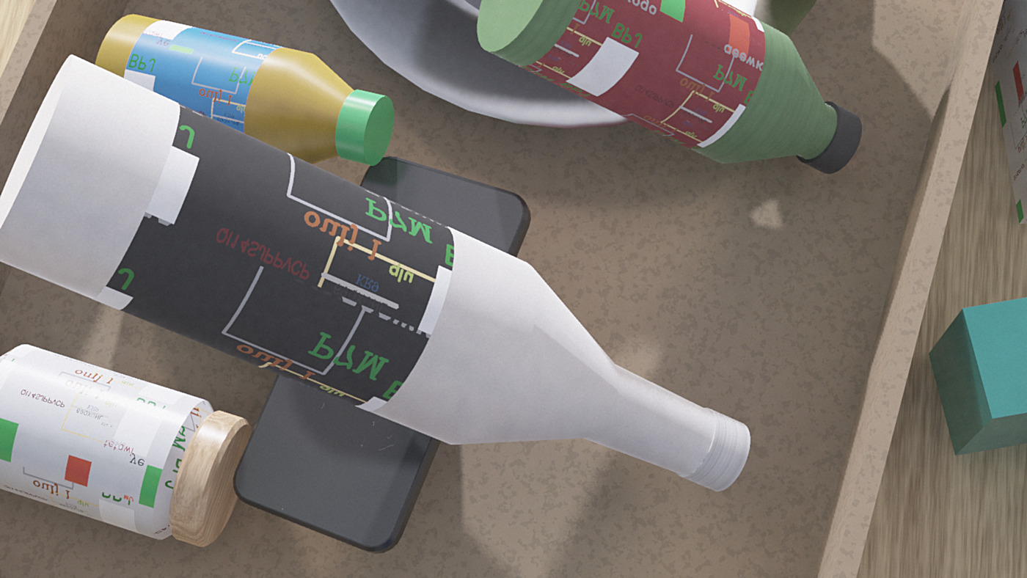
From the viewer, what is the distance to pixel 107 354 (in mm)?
765

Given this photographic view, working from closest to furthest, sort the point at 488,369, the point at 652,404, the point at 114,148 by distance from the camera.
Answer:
the point at 114,148 → the point at 488,369 → the point at 652,404

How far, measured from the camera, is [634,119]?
28.43 inches

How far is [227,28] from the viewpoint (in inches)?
32.17

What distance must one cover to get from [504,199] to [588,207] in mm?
84

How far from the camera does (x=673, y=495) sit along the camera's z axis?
74.1 cm

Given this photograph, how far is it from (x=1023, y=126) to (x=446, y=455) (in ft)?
0.973

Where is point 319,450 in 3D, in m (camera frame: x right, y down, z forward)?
(-0.079, 0.066, 0.695)

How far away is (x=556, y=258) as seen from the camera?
777mm

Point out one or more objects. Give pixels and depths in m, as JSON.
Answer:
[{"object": "bottle", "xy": [679, 74], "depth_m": 0.698}]

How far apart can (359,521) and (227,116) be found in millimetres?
178

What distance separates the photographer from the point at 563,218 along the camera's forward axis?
2.568 ft

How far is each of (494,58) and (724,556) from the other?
25.2cm

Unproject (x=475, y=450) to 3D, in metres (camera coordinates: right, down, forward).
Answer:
(-0.017, 0.071, 0.749)

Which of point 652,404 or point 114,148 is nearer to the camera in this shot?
point 114,148

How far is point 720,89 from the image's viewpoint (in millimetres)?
707

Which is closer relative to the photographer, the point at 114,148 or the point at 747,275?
the point at 114,148

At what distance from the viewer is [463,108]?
0.776 metres
